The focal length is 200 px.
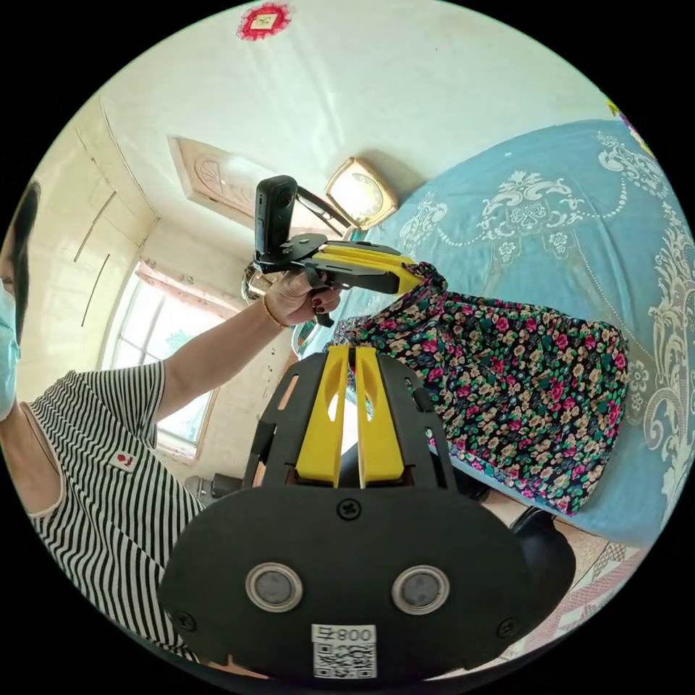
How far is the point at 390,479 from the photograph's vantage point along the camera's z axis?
60 millimetres

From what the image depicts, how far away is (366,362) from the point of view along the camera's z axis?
0.346 ft

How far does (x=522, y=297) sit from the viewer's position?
0.755 ft

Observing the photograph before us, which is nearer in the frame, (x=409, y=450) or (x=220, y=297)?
(x=409, y=450)

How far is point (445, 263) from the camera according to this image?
40.9cm

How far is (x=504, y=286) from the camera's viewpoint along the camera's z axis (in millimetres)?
263

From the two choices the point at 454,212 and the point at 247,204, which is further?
the point at 247,204

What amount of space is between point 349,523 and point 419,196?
0.96 metres

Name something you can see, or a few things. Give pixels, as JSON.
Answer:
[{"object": "floral long pants", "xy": [521, 391]}]

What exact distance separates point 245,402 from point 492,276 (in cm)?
324.7

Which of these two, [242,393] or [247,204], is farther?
[242,393]

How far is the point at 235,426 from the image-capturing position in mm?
2793

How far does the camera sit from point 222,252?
7.656 ft

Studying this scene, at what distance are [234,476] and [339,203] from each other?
3.99m

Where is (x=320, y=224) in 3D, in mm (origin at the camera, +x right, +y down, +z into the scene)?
(-224, -1025, 1389)

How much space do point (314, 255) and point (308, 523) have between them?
204 mm

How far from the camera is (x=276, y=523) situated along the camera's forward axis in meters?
0.04

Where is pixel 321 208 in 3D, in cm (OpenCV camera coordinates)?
(-18.0, -95.2, 110.9)
